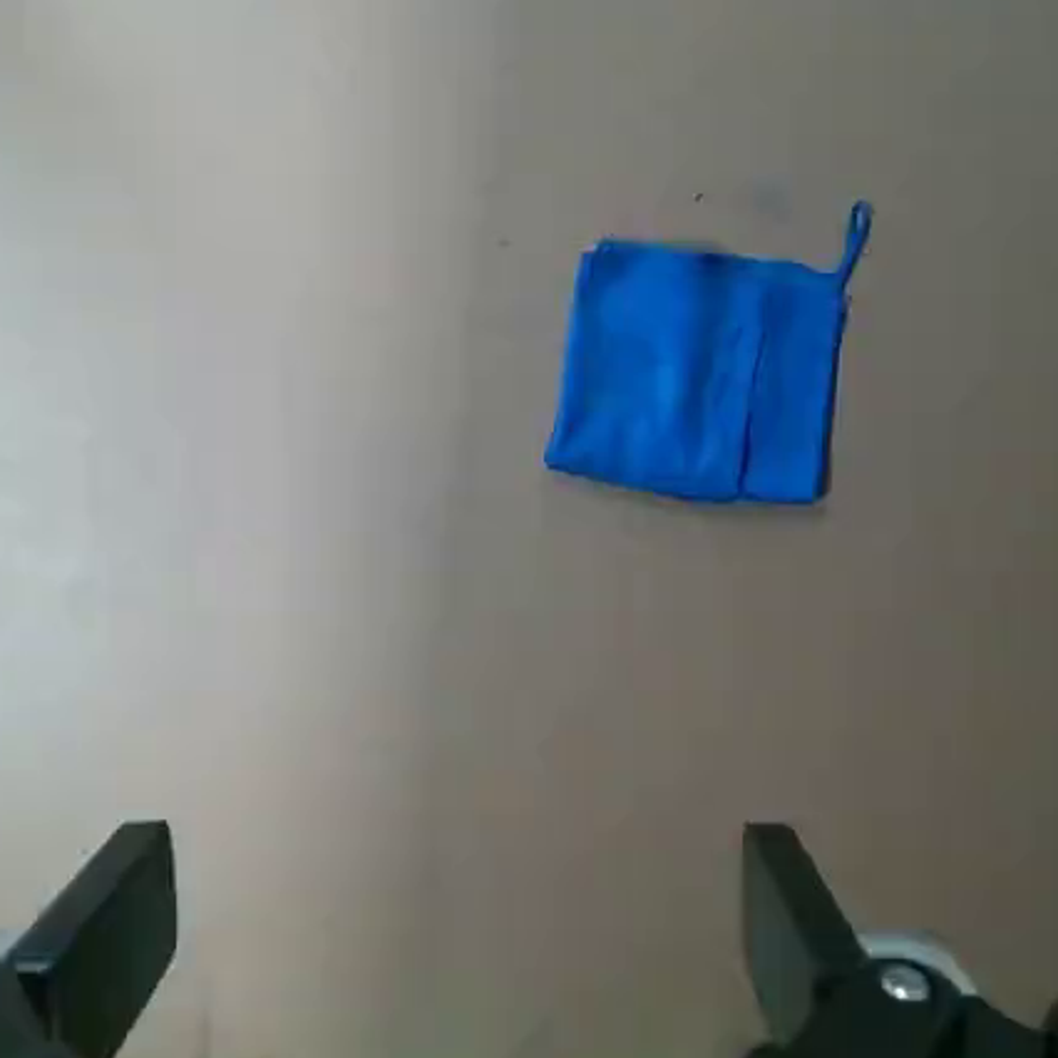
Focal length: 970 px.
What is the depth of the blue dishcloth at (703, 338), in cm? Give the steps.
True size: about 16.6 cm
Edge pixels: (572, 316), (834, 360)
Size in pixels = sqrt((834 - 572)^2 + (360 - 316)^2) = 266 px
Distance = focal length * true size / size in pixels = 970 * 16.6 / 266 = 60.5 cm
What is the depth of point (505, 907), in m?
0.644
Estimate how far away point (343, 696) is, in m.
0.632
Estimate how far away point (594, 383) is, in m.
0.602
